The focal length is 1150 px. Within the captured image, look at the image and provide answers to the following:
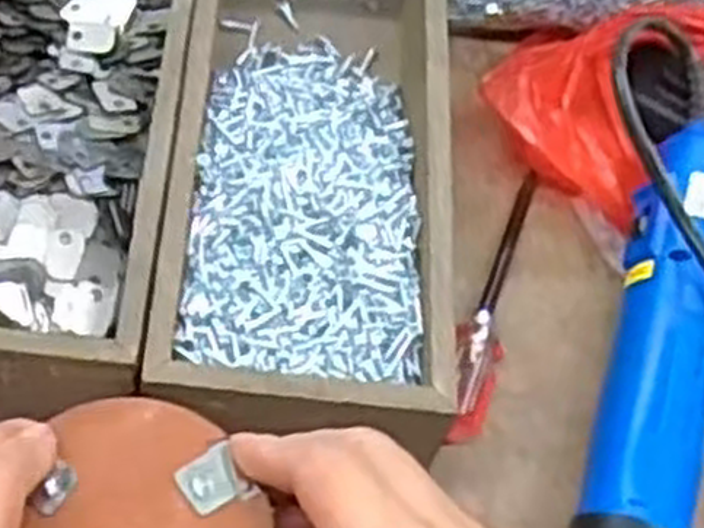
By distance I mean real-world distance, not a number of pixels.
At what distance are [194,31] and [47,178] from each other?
0.262 feet

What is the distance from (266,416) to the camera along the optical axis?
0.368m

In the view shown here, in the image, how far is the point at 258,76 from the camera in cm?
49.1

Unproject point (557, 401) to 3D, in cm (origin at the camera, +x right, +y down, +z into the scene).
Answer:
(7.8, 5.3, 46.0)

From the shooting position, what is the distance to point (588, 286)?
49.3 centimetres

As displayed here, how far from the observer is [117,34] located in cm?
47.0

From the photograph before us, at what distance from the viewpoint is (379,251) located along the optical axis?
1.352ft

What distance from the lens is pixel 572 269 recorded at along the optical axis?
0.497 m

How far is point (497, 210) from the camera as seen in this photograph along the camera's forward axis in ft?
1.662

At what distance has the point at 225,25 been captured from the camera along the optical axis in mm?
515

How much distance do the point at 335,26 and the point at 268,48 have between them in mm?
35

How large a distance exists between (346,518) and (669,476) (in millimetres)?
177

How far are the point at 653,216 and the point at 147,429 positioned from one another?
23.8 centimetres

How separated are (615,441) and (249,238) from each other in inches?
5.78

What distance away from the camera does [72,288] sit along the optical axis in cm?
40.2

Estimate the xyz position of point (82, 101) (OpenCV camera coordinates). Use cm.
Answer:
(-10.8, -6.5, 45.1)

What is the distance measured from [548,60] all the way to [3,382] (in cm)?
28.0

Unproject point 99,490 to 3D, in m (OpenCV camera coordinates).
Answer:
(-0.069, 0.062, 0.308)
